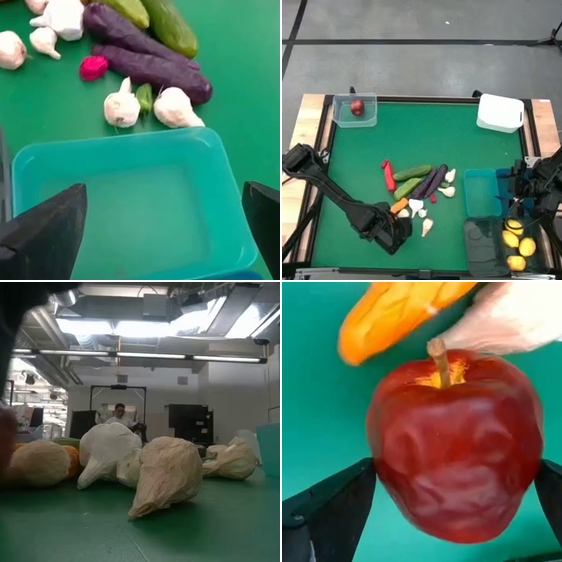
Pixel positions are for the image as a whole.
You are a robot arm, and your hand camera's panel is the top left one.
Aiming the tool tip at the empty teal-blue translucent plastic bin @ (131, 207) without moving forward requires 0.018 meters to the left and 0.100 meters down.
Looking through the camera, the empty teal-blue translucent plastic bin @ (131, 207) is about 0.283 meters away.
